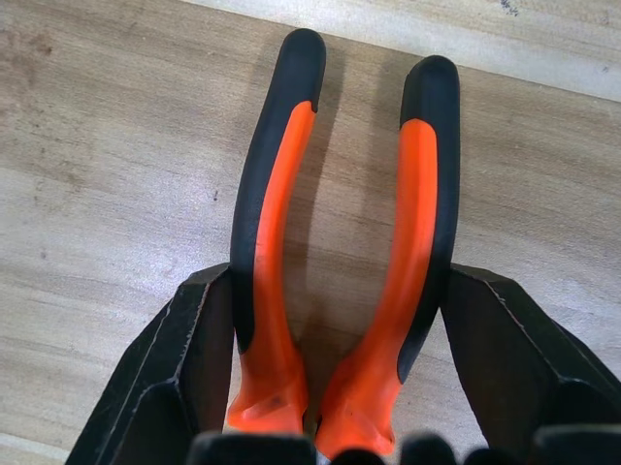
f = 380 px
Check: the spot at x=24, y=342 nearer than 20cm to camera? Yes
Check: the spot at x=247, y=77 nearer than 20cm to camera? Yes
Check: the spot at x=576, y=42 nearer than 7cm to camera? No
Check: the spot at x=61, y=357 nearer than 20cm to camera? Yes
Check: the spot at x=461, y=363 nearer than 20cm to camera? Yes
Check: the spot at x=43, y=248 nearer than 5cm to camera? No
